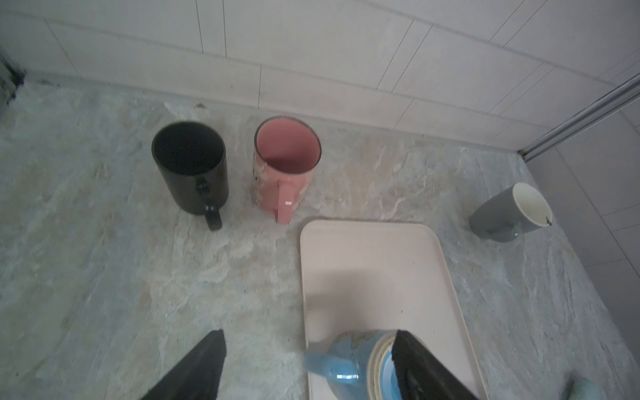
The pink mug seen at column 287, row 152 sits 27.6 centimeters from the gripper's fingertips.
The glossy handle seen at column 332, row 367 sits 15.1 centimeters from the gripper's fingertips.
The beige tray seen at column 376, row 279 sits 30.0 centimeters from the gripper's fingertips.
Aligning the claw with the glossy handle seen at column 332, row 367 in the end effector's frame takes 2.4 centimeters to the right and 13.3 centimeters down.
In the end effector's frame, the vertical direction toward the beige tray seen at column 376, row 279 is down.
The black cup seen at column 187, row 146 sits 30.3 centimeters from the gripper's fingertips.
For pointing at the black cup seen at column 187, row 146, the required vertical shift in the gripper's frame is up.
